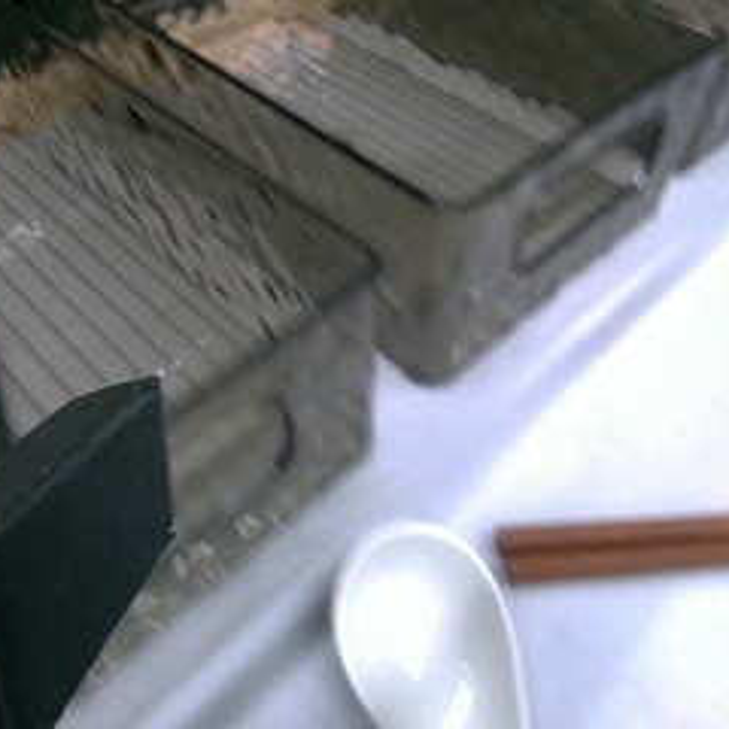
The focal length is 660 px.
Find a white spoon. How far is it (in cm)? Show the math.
Location: (426, 648)
Endpoints: (335, 639), (507, 620)
Size in pixels = sqrt((507 - 335)^2 + (639 - 620)^2) = 173 px
Actual size: about 4.3 cm
Depth = focal length * actual size / size in pixels = 660 * 4.3 / 173 = 16.4 cm
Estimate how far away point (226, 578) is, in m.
0.182
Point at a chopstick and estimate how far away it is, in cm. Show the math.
Location: (596, 548)
Endpoints: (633, 520), (635, 571)
Size in pixels = sqrt((635 - 633)^2 + (571 - 520)^2) = 51 px
Actual size: about 1.4 cm
Depth = focal length * actual size / size in pixels = 660 * 1.4 / 51 = 18.1 cm
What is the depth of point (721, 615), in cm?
18.1
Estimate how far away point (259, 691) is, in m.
0.165
